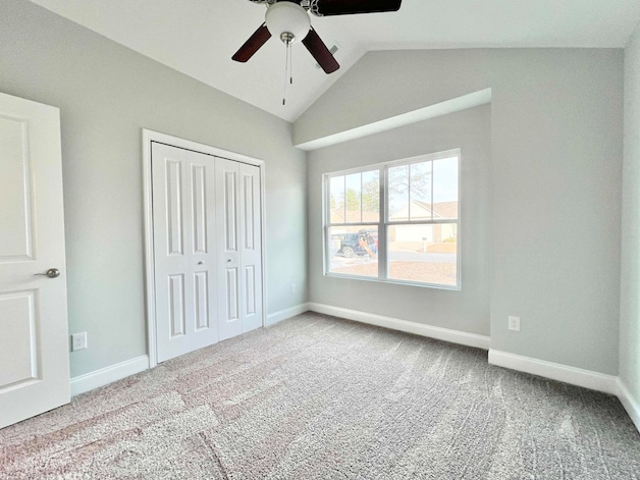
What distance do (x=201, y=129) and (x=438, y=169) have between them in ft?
8.52

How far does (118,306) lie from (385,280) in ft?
9.17

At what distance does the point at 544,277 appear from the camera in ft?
7.23

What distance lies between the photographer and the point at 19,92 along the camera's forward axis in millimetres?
1850

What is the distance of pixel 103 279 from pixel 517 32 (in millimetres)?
3789

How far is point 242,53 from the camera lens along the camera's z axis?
77.1 inches

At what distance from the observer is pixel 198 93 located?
282 centimetres

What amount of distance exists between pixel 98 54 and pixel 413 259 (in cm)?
353

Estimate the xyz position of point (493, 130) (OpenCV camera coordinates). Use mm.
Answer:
(1530, -959, 2407)

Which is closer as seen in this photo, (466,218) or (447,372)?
(447,372)

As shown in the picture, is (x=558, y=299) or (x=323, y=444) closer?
(x=323, y=444)

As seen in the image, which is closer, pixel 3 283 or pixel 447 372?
pixel 3 283

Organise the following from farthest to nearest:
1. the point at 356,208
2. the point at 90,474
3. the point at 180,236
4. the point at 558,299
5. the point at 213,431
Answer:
the point at 356,208 → the point at 180,236 → the point at 558,299 → the point at 213,431 → the point at 90,474

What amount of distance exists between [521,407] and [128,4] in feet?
13.3

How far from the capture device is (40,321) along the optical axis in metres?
1.83

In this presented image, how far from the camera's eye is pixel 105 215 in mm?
2235

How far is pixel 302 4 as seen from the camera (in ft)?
5.41

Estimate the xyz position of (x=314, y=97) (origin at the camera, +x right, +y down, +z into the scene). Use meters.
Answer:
(-0.07, -1.87, 3.58)

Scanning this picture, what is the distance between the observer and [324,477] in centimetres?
132

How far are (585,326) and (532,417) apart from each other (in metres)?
0.88

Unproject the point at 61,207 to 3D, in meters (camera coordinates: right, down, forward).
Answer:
(-1.81, -0.23, 1.91)

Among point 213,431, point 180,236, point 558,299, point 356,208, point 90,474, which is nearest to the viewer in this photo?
point 90,474

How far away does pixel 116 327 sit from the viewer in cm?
230
